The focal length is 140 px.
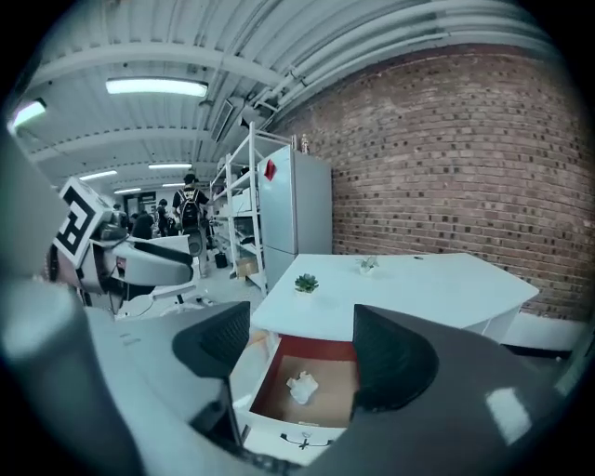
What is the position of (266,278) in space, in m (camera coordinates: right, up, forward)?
(-0.389, -0.487, 1.521)

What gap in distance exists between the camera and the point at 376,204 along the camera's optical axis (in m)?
1.102

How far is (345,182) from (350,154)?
0.274 metres

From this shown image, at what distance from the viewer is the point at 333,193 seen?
1.411 metres

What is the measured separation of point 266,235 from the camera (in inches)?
52.49

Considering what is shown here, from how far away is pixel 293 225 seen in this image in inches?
41.10

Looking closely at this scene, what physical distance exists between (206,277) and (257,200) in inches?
71.13

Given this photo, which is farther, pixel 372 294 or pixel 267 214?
pixel 267 214

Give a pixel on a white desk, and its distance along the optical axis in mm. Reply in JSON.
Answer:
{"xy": [409, 284], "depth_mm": 437}

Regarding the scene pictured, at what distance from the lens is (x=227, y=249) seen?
8.038 ft

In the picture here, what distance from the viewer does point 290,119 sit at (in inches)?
66.29

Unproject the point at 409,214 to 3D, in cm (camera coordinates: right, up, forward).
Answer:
(83.4, 16.2, 91.5)

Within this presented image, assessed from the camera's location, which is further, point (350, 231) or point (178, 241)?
point (350, 231)

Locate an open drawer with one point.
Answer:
[286,430]

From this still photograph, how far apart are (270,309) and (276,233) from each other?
2.860 ft

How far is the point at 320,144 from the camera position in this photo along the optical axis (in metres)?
1.413

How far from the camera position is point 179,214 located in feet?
5.037

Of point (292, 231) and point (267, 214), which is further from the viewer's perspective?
point (267, 214)

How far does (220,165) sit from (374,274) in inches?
132.63
